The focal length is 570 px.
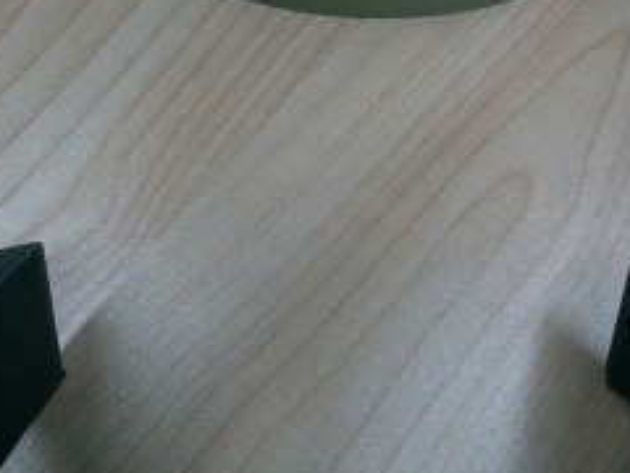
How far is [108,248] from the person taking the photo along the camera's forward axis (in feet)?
0.342

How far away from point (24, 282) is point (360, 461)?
0.057 m

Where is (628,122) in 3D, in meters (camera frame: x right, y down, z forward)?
(0.065, -0.024, 0.123)

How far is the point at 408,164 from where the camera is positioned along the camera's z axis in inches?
4.55

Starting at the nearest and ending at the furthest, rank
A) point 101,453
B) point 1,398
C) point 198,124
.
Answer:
point 1,398
point 101,453
point 198,124

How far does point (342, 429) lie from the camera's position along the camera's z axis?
9.2cm

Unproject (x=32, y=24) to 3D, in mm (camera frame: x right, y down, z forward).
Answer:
(-65, -48, 128)

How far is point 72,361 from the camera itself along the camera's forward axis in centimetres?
9.5

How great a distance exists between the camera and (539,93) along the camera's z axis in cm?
12.5

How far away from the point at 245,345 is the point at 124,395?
0.022 meters

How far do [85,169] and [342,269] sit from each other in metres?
0.055

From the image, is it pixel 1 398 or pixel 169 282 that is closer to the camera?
pixel 1 398

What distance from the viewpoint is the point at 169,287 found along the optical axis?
0.101 metres

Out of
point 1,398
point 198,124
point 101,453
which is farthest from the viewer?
point 198,124

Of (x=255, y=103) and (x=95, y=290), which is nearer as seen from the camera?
(x=95, y=290)

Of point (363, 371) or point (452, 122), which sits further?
point (452, 122)

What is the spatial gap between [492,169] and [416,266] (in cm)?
2.7

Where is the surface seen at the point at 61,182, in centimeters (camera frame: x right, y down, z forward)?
(-5.0, -1.1, 11.0)

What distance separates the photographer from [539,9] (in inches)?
5.36

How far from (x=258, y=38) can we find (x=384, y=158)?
0.041m

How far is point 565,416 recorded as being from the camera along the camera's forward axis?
95mm

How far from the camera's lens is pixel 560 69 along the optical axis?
0.420ft

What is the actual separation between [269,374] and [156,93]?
0.213 ft
